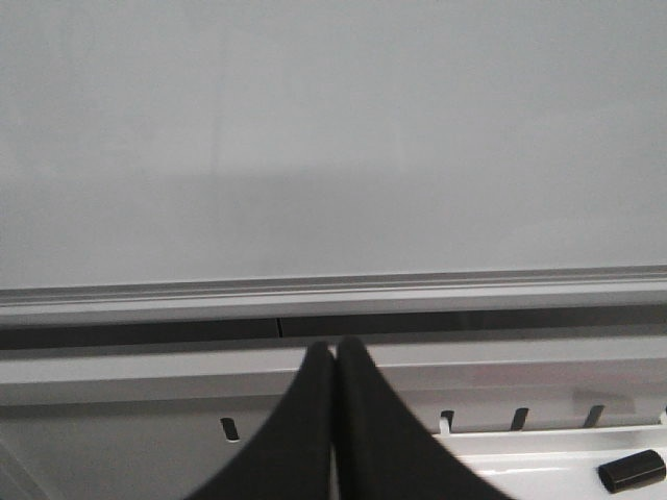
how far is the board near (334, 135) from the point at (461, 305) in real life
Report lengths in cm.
9.4 cm.
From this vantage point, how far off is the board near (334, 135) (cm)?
22.5 cm.
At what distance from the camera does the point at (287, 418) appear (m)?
0.080 m.
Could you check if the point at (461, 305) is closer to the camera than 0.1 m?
No.
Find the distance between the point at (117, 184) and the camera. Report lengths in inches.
9.1 in.
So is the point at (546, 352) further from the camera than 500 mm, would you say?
No.
